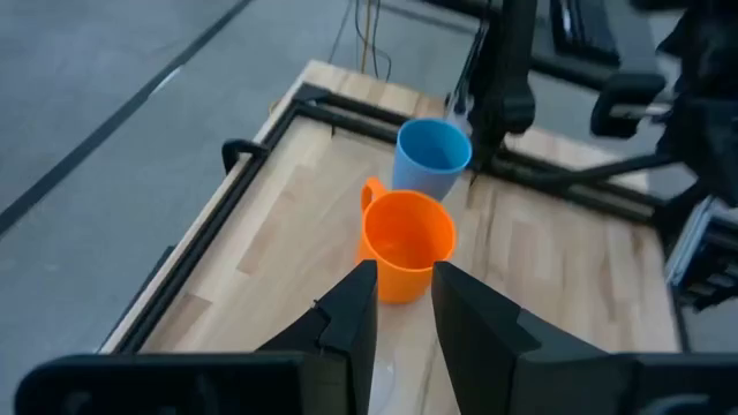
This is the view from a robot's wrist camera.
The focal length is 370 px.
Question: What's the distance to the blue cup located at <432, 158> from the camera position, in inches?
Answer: 17.2 inches

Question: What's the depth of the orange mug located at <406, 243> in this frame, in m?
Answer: 0.498 metres

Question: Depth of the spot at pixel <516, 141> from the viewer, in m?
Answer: 0.765 metres

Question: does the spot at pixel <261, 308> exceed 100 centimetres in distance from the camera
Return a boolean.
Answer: false

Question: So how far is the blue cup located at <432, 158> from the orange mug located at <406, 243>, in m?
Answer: 0.124 metres

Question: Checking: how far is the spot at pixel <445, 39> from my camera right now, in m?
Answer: 2.395 metres

